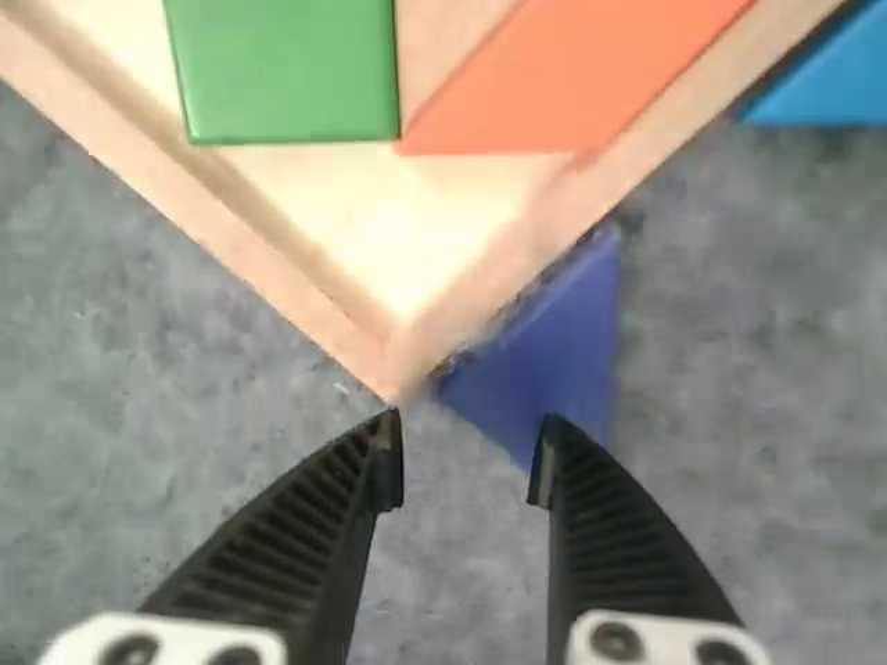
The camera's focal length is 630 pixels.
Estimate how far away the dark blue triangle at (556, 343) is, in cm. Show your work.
Real span: about 2.8 cm
Endpoints: (517, 301), (612, 404)
Span in pixels = sqrt((612 - 517)^2 + (404 - 301)^2) = 140 px
Distance from the camera = focal length * real span / span in pixels = 630 * 2.8 / 140 = 12.6 cm
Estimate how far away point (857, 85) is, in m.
0.10
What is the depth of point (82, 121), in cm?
10.4
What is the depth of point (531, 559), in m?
0.15
